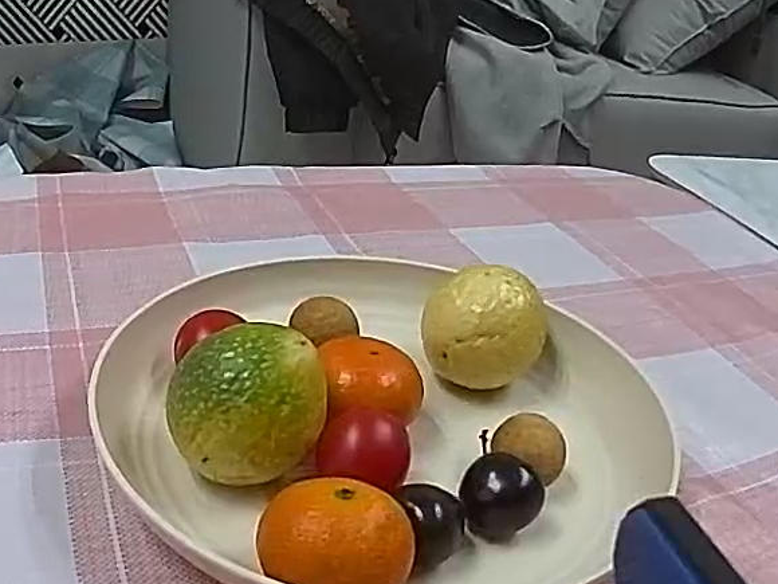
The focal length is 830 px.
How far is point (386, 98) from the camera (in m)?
1.109
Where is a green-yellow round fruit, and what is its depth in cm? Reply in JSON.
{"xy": [243, 400], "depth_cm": 23.0}
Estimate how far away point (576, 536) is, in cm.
23.9
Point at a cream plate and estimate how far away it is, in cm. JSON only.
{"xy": [624, 455], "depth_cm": 26.4}
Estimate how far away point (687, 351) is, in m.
0.355
